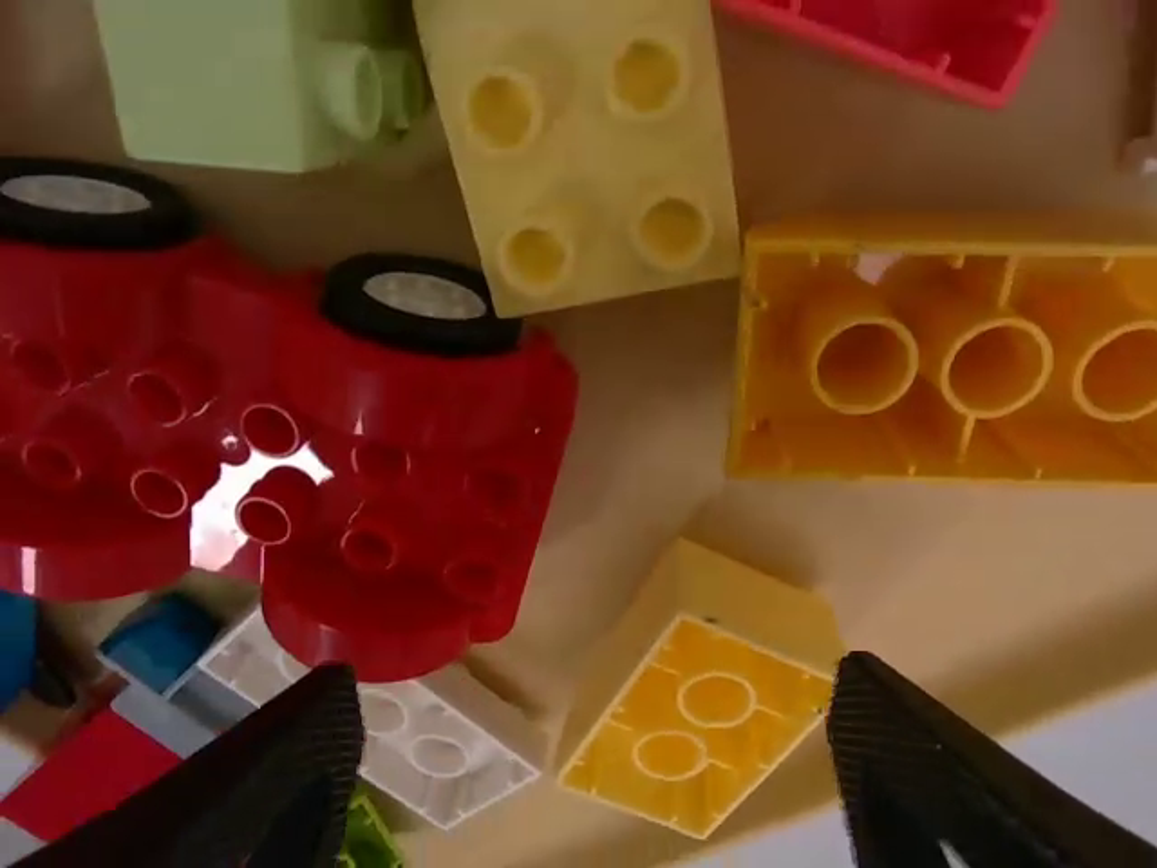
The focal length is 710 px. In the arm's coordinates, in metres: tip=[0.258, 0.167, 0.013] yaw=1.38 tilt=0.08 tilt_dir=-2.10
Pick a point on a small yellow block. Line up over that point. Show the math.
Small yellow block: at (705, 722)
Spot straight below the gripper: (613, 534)
Offset right in the picture ≈ 0.018 m
Offset up in the picture ≈ -0.028 m
Picture right, in the arm's axes = (cos(yaw), sin(yaw)) = (cos(1.38), sin(1.38)) = (0.190, 0.982)
Picture up, in the arm's axes = (-sin(yaw), cos(yaw)) = (-0.982, 0.190)
Move = offset right × picture right + offset up × picture up = 0.018 × (0.190, 0.982) + (-0.028) × (-0.982, 0.190) = (0.031, 0.012) m
Goal = tip + move = (0.258, 0.167) + (0.031, 0.012) = (0.289, 0.179) m
Distance to move = √(0.031² + 0.012²) = 0.033 m
Lined up before the move (within 0.02 m)? 0.033 ≥ 0.02, so no
